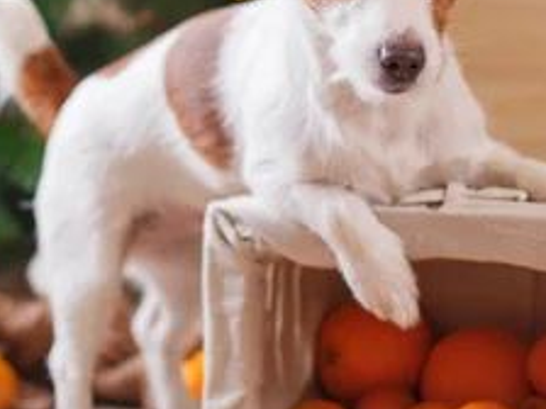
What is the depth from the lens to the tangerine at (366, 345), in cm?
232.4
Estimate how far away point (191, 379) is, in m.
2.743
